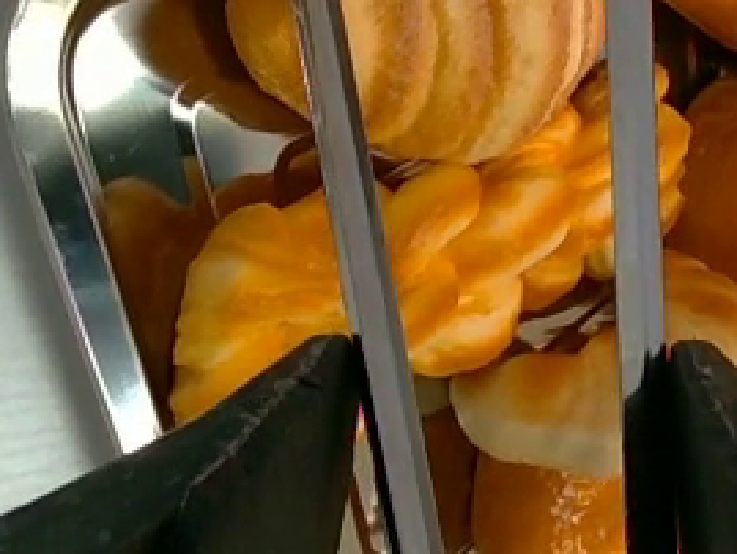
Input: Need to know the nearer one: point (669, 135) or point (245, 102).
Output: point (245, 102)
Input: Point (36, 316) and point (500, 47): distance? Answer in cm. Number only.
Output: 11.7
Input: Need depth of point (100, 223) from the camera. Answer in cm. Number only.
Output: 22.6
